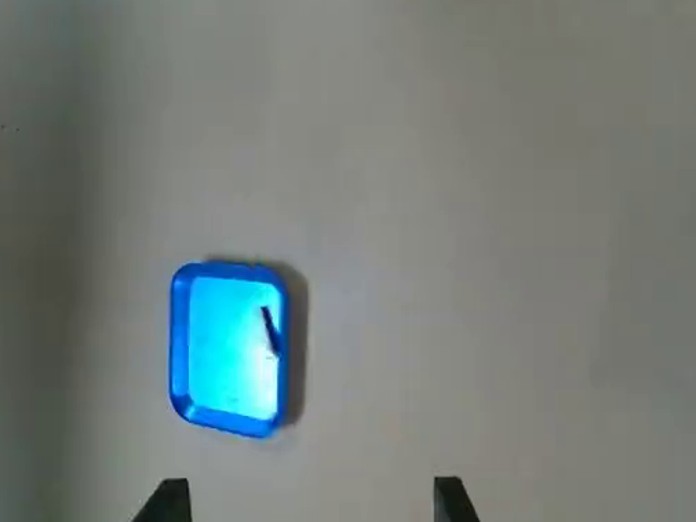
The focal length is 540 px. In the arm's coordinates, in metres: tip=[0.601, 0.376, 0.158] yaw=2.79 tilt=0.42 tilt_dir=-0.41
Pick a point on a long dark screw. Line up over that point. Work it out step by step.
Long dark screw: at (270, 332)
Going straight down, the gripper lands at: (444, 377)
Error right in the image ≈ -0.107 m
Error up in the image ≈ 0.021 m
Image right, in the arm's axes = (cos(yaw), sin(yaw)) = (cos(2.79), sin(2.79)) = (-0.939, 0.344)
Image up, in the arm's axes = (-sin(yaw), cos(yaw)) = (-0.344, -0.939)
Move = error right · image right + error up · image up = -0.107 · (-0.939, 0.344) + 0.021 · (-0.344, -0.939) = (0.093, -0.057) m
New position = tip + move = (0.601, 0.376) + (0.093, -0.057) = (0.694, 0.319) m
Length of the move = √(0.093² + (-0.057)²) = 0.109 m
Lined up to begin with (within 0.02 m)? 0.109 ≥ 0.02, so no
